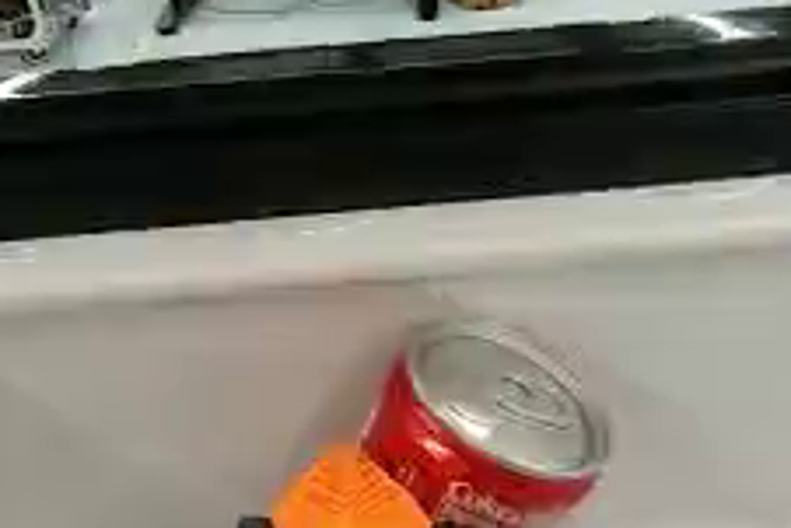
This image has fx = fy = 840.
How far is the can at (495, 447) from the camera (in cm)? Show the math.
Physical size ≈ 5.0 cm
Edge pixels: (404, 357), (563, 515)
Size in the image = √((563 − 404)² + (515 − 357)²) = 224 px
Distance = focal length × physical size / size in the image = 840 × 5.0 / 224 = 18.8 cm
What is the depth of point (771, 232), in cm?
16.7
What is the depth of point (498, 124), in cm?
16.3
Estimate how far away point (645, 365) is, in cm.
21.0
